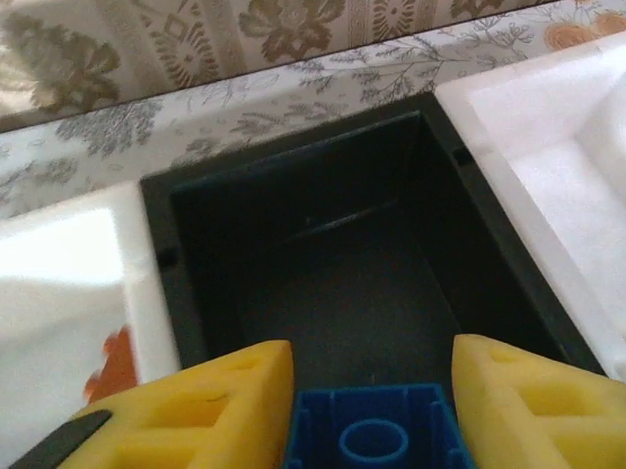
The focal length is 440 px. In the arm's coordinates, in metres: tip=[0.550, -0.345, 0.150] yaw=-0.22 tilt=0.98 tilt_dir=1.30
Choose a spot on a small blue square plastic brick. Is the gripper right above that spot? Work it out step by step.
Small blue square plastic brick: at (385, 426)
Where the gripper would land: (355, 409)
Offset right in the picture ~ 0.002 m
Offset up in the picture ~ -0.013 m
Picture right, in the arm's axes = (cos(yaw), sin(yaw)) = (cos(-0.22), sin(-0.22)) = (0.976, -0.218)
Picture up, in the arm's axes = (-sin(yaw), cos(yaw)) = (0.218, 0.976)
Move = offset right * picture right + offset up * picture up = 0.002 * (0.976, -0.218) + (-0.013) * (0.218, 0.976) = (-0.001, -0.013) m
Target = tip + move = (0.550, -0.345) + (-0.001, -0.013) = (0.549, -0.358) m
Distance to move = sqrt((-0.001)**2 + (-0.013)**2) = 0.013 m
Lined up (within 0.02 m)? 0.013 < 0.02, so yes
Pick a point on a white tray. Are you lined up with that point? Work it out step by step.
White tray: at (592, 139)
Where the gripper would land: (355, 409)
Offset right in the picture ~ 0.139 m
Offset up in the picture ~ 0.141 m
Picture right, in the arm's axes = (cos(yaw), sin(yaw)) = (cos(-0.22), sin(-0.22)) = (0.976, -0.218)
Picture up, in the arm's axes = (-sin(yaw), cos(yaw)) = (0.218, 0.976)
Move = offset right * picture right + offset up * picture up = 0.139 * (0.976, -0.218) + 0.141 * (0.218, 0.976) = (0.166, 0.107) m
Target = tip + move = (0.550, -0.345) + (0.166, 0.107) = (0.716, -0.238) m
Distance to move = sqrt(0.166**2 + 0.107**2) = 0.197 m
Lined up (within 0.02 m)? 0.197 >= 0.02, so no
